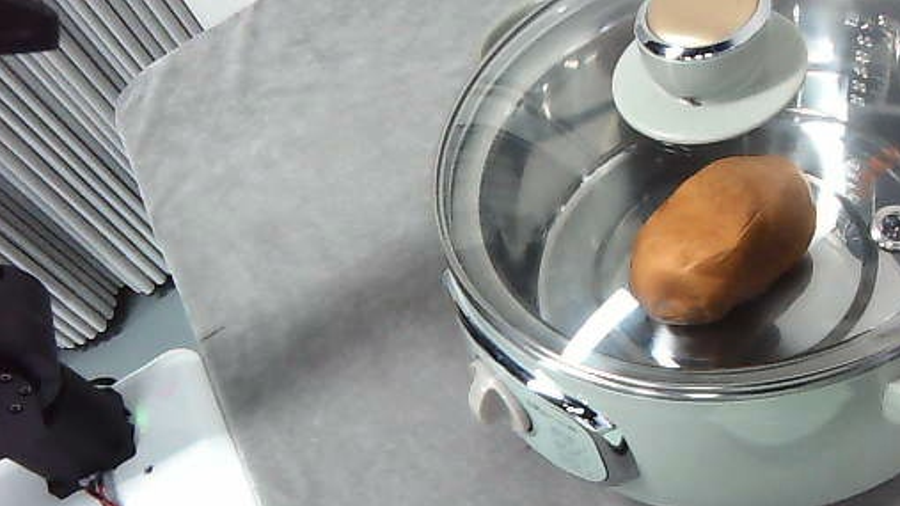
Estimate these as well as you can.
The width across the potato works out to 6.1 centimeters.
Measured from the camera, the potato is 34.1 centimeters away.
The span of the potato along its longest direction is 8.9 centimeters.
